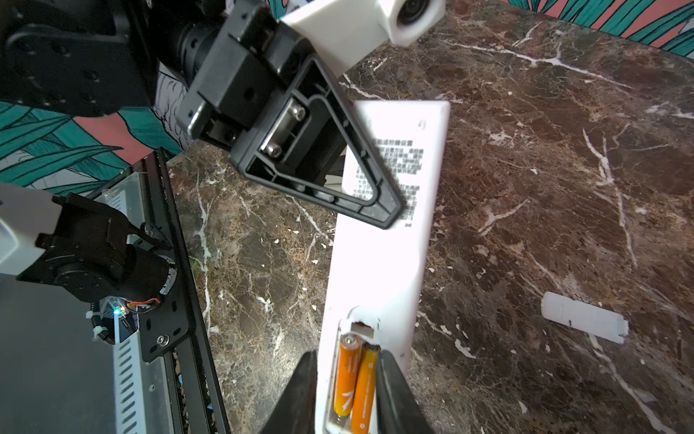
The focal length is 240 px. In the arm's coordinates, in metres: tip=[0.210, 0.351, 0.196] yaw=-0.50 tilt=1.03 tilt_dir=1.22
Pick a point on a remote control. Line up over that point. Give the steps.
Remote control: pixel (378, 270)
Where the gripper would land: (357, 368)
Gap right in the picture ≈ 0.016 m
Gap up in the picture ≈ 0.039 m
Picture right, in the arm's axes = (cos(yaw), sin(yaw)) = (cos(-0.50), sin(-0.50)) = (0.878, -0.479)
Picture up, in the arm's axes = (-sin(yaw), cos(yaw)) = (0.479, 0.878)
Move = gap right × picture right + gap up × picture up = 0.016 × (0.878, -0.479) + 0.039 × (0.479, 0.878) = (0.033, 0.027) m
Goal = tip + move = (0.210, 0.351) + (0.033, 0.027) = (0.243, 0.378) m
Distance to move = √(0.033² + 0.027²) = 0.043 m
Lined up before the move (within 0.02 m)? 0.043 ≥ 0.02, so no
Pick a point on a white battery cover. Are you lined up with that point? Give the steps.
White battery cover: pixel (584, 317)
Where the gripper would land: (357, 368)
Gap right in the picture ≈ 0.189 m
Gap up in the picture ≈ 0.040 m
Picture right, in the arm's axes = (cos(yaw), sin(yaw)) = (cos(-0.50), sin(-0.50)) = (0.878, -0.479)
Picture up, in the arm's axes = (-sin(yaw), cos(yaw)) = (0.479, 0.878)
Move = gap right × picture right + gap up × picture up = 0.189 × (0.878, -0.479) + 0.040 × (0.479, 0.878) = (0.185, -0.055) m
Goal = tip + move = (0.210, 0.351) + (0.185, -0.055) = (0.395, 0.296) m
Distance to move = √(0.185² + (-0.055)²) = 0.193 m
Lined up (within 0.02 m)? 0.193 ≥ 0.02, so no
